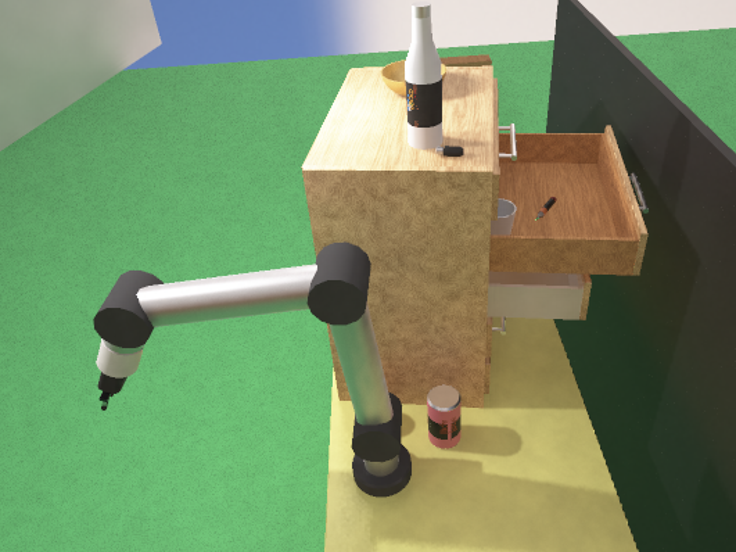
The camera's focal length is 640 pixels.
Q1. What is the distance between the bottle seen at (423, 82) and the can seen at (444, 416), measured point to point (cm)? A rough figure will do.
A1. 62 cm

Q2. Can you tell how far the surface at (344, 232) is from the camera (cm)? A rough figure will do.
A2. 113 cm

Q3. Is the bottle seen at (423, 82) less than 200 cm from the camera? (yes/no)
A3. yes

Q4. Find the distance between the can seen at (444, 416) and the camera. Give it in cm. A rough figure will do.
A4. 122 cm

Q5. Measure the surface at (428, 408) to the surface at (361, 74), straight line. Give it in cm. A rough figure will do.
A5. 73 cm

